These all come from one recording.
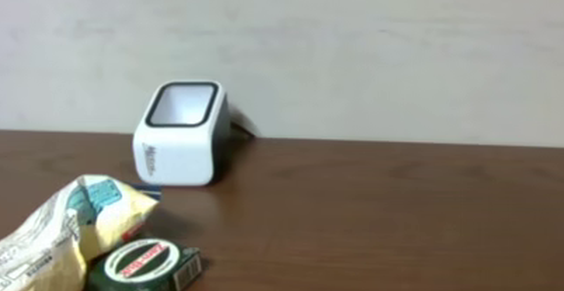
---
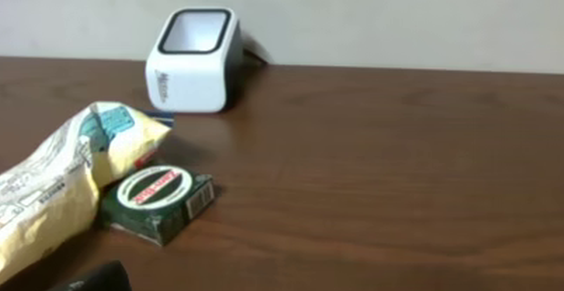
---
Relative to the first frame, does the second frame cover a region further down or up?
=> down
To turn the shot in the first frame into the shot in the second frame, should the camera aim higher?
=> no
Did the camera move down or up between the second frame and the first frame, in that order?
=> up
